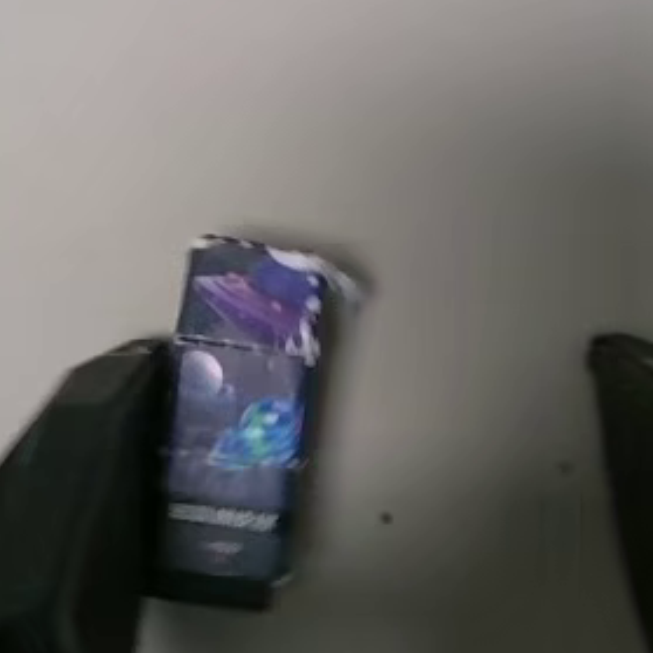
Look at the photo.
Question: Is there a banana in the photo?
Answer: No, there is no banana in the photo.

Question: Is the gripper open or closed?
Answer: The gripper is open.

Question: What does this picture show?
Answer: A dark box-shaped item printed with colourful planets and a purple spaceship-like shape lies on a plain grey surface between two black gripper fingers.

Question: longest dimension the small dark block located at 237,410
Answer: 0.042 m

